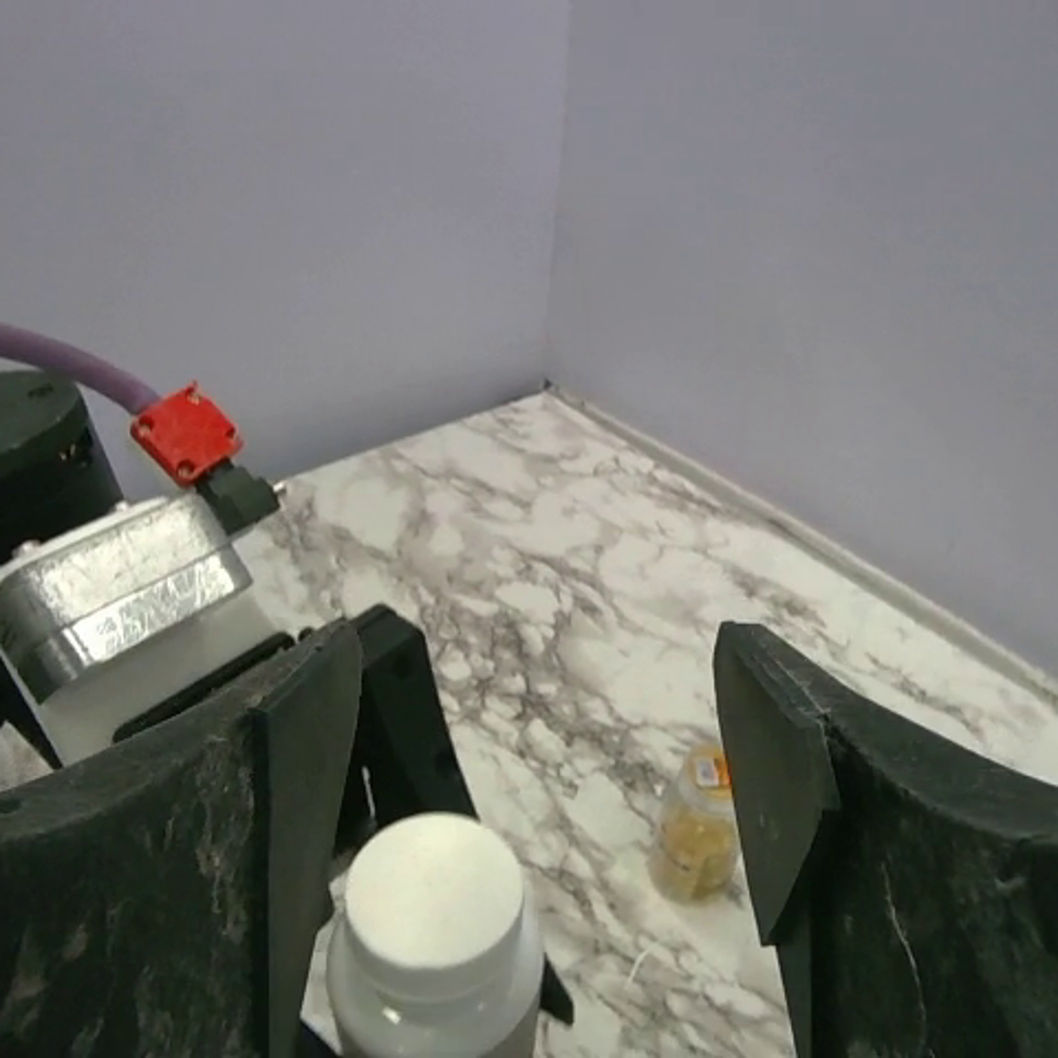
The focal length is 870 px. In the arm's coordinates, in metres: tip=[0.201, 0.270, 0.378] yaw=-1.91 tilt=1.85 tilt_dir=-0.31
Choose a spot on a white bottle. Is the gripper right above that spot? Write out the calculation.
White bottle: at (437, 946)
Where the gripper would land: (507, 886)
Error right in the image ≈ -0.014 m
Error up in the image ≈ -0.014 m
Image right, in the arm's axes = (cos(yaw), sin(yaw)) = (cos(-1.91), sin(-1.91)) = (-0.333, -0.943)
Image up, in the arm's axes = (-sin(yaw), cos(yaw)) = (0.943, -0.333)
Move = error right × image right + error up × image up = -0.014 × (-0.333, -0.943) + (-0.014) × (0.943, -0.333) = (-0.009, 0.018) m
Goal = tip + move = (0.201, 0.270) + (-0.009, 0.018) = (0.192, 0.288) m
Distance to move = √((-0.009)² + 0.018²) = 0.02012 m
Lined up (within 0.02 m)? 0.02012 ≥ 0.02, so no
